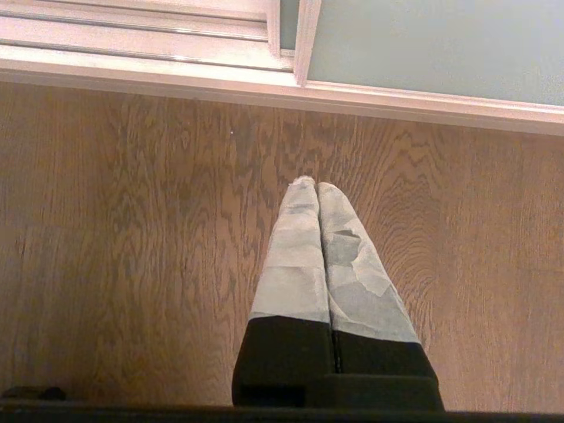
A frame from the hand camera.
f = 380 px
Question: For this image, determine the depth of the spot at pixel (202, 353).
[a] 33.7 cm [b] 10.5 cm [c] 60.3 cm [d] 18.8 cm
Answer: [c] 60.3 cm

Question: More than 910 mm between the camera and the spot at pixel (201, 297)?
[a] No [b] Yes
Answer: [a] No

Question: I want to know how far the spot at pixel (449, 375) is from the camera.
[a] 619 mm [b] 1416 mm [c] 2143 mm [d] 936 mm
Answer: [a] 619 mm

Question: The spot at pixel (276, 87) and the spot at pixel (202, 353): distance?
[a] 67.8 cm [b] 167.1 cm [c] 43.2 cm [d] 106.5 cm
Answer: [c] 43.2 cm

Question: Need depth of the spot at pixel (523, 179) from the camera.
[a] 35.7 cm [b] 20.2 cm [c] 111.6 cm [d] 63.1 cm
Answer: [d] 63.1 cm

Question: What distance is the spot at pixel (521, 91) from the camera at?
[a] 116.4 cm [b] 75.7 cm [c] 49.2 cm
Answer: [c] 49.2 cm

